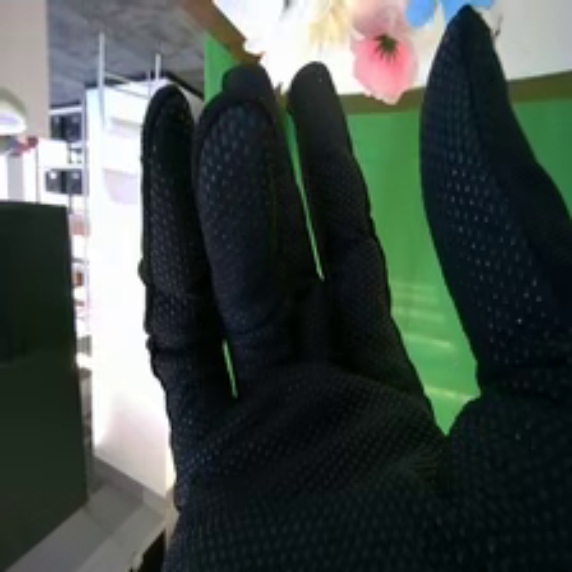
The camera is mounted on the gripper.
Operator: Check whether pixel (70, 256) lies at a greater depth than the spot @ (384, 62).
Robot: yes
Operator: What's the camera depth reading for pixel (121, 180), in m?
Robot: ~2.74 metres
Operator: How far from the camera would you say pixel (376, 141) is, in m?
Robot: ~0.71 metres
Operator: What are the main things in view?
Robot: black gloved hand, flowers, green surface, dark panel, shelving
Operator: How far into the scene is pixel (111, 77), counting from the camera, in m?
Robot: ~2.73 metres
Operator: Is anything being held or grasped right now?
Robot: No, nothing appears to be held.
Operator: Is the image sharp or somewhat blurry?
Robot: The image is somewhat soft and blurry, especially in the background.
